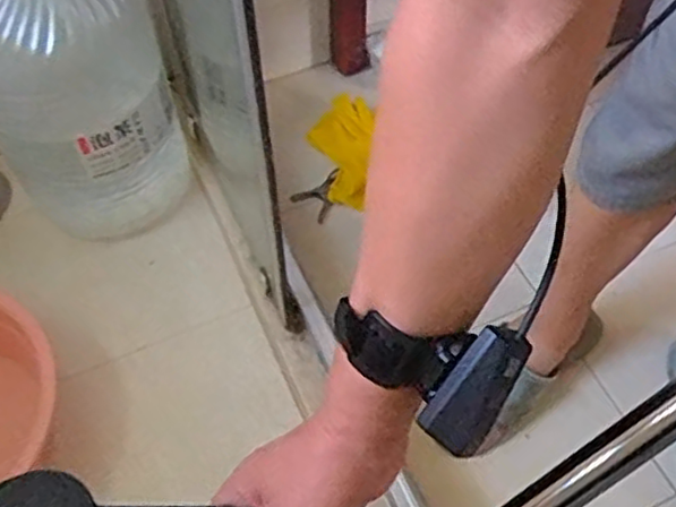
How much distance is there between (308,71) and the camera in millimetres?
1321

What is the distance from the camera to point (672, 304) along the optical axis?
1.095 m

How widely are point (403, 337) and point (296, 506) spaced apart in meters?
0.120

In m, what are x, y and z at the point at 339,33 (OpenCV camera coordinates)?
(0.003, -0.374, 1.230)

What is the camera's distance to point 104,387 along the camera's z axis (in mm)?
974

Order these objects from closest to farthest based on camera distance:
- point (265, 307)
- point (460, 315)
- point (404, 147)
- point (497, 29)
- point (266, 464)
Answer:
point (497, 29)
point (404, 147)
point (460, 315)
point (266, 464)
point (265, 307)

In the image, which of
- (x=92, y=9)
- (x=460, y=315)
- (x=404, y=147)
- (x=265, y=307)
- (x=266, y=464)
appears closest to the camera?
(x=404, y=147)

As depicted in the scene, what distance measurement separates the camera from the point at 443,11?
1.050 ft

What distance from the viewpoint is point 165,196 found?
1101 mm

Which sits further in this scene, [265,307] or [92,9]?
[265,307]

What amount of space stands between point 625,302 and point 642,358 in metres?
0.083

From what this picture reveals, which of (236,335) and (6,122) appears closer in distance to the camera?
(6,122)

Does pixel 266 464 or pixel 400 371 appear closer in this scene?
pixel 400 371

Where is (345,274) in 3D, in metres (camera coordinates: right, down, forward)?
(0.013, 0.030, 1.108)

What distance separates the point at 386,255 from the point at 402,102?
0.082 meters

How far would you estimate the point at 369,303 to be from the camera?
0.403 metres

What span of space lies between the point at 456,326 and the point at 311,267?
717 millimetres

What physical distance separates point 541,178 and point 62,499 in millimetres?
335

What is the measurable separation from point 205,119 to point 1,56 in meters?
0.373

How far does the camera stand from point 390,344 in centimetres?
40.0

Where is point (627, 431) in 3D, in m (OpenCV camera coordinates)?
(0.208, 0.127, 0.532)

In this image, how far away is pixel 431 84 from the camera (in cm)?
33.6

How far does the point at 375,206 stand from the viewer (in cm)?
38.1
